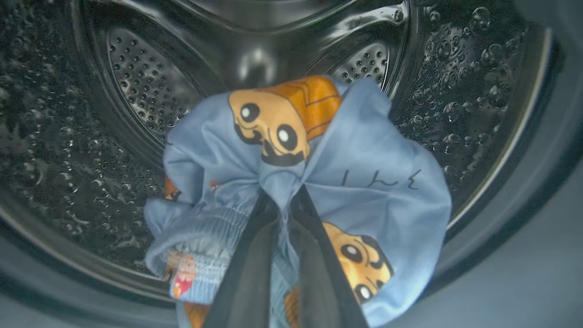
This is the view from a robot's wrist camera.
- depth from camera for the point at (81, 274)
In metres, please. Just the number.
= 0.172
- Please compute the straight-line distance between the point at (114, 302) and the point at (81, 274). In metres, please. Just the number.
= 0.034
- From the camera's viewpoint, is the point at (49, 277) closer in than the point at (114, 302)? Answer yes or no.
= Yes
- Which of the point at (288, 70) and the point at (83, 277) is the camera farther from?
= point at (288, 70)
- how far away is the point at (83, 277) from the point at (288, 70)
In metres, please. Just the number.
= 0.350
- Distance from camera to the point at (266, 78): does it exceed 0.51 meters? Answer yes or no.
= No
